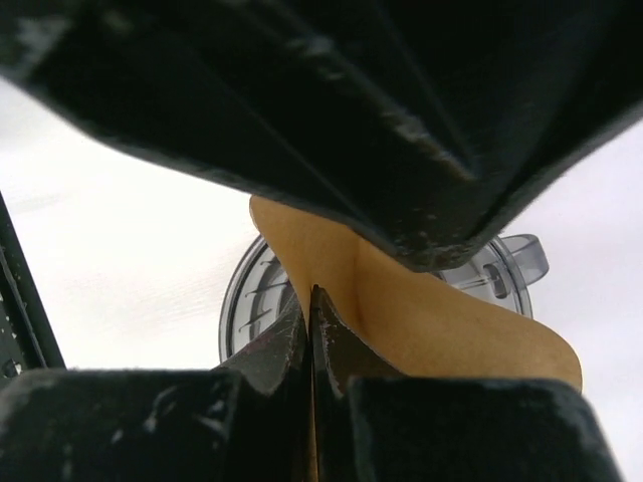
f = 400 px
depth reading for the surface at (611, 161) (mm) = 334
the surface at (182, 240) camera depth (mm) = 329
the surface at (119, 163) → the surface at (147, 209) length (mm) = 44
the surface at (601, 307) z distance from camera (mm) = 348
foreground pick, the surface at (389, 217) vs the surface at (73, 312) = surface at (389, 217)
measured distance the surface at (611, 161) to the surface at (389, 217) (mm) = 363
